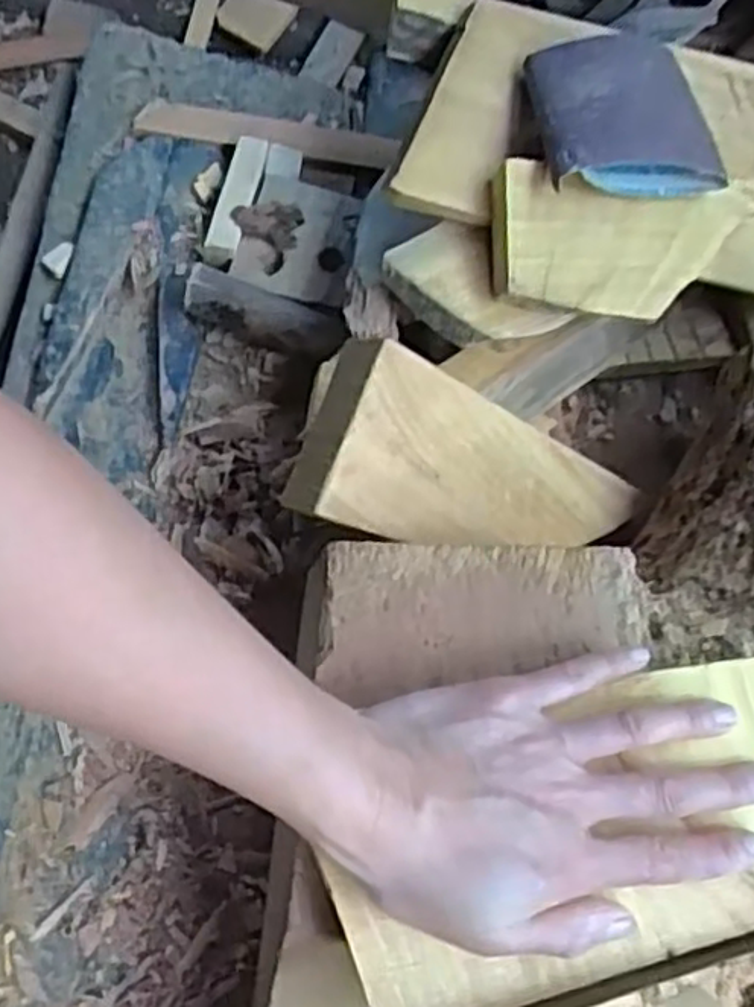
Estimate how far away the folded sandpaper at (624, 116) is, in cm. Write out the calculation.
Endpoints: (525, 59), (726, 186)
Physical size ≈ 13.5 cm
Size in the image = √((726 - 525)² + (186 - 59)²) = 238 px
Focal length ≈ 920 px
Depth = focal length · physical size / size in the image = 920 · 13.5 / 238 = 52.2 cm
